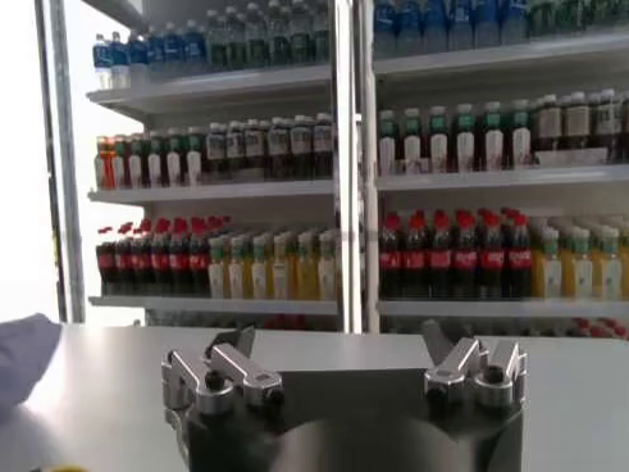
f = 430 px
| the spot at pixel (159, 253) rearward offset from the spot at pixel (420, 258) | 0.7 ft |
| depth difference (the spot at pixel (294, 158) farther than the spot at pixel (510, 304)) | 0.7 ft |
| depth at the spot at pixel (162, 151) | 4.7 ft |
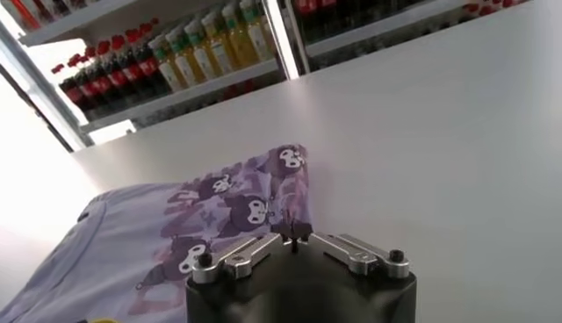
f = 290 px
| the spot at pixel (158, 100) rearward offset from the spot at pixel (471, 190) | 2.9 ft |
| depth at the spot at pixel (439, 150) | 0.9 ft |
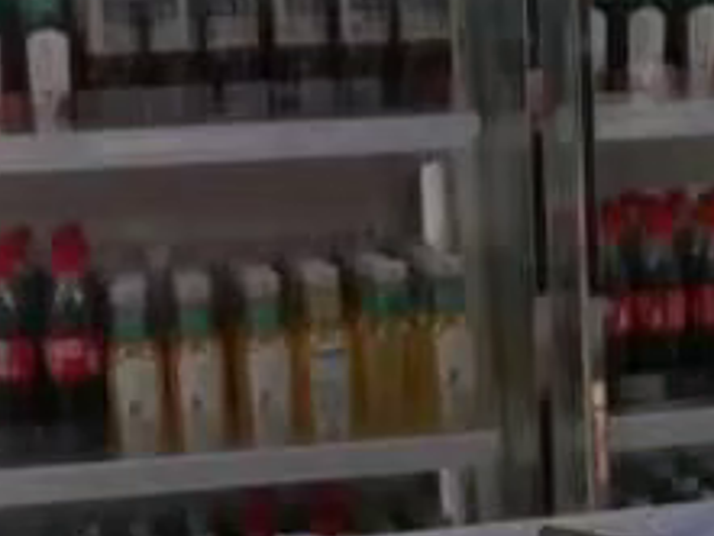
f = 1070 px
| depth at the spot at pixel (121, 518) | 4.4 ft |
